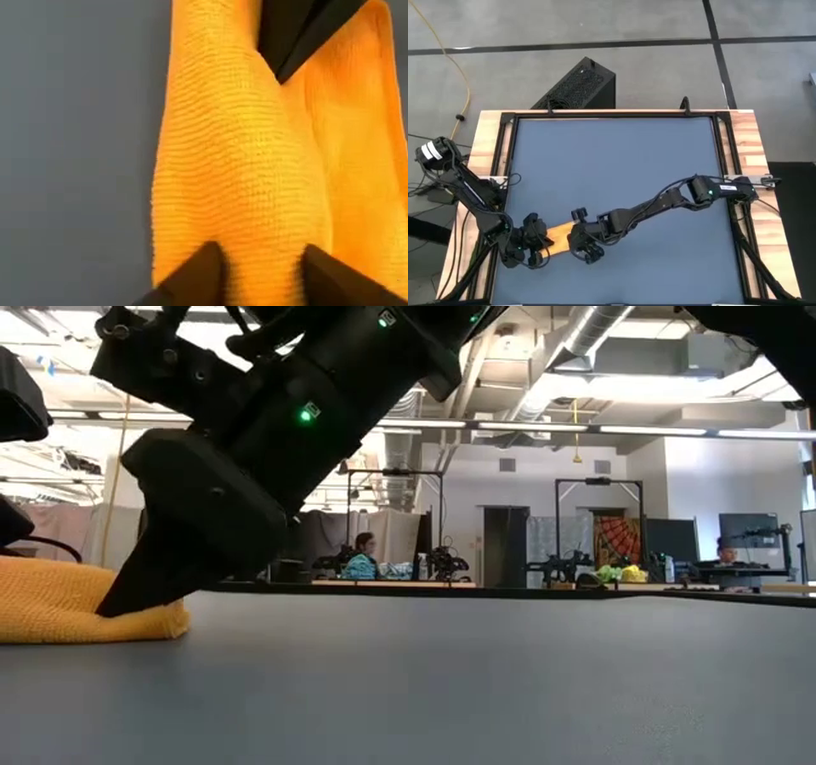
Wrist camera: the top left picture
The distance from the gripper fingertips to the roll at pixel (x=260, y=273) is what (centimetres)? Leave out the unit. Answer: 1.7
